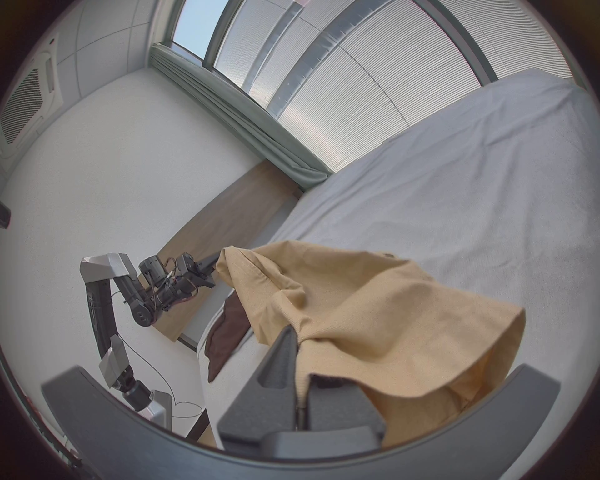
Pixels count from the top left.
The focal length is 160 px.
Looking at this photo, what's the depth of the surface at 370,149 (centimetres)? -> 101.5 centimetres
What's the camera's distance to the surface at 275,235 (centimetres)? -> 105.9 centimetres
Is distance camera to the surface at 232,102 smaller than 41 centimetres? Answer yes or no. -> No
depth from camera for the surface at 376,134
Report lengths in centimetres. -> 92.4 centimetres
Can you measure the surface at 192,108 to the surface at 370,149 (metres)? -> 1.619 metres
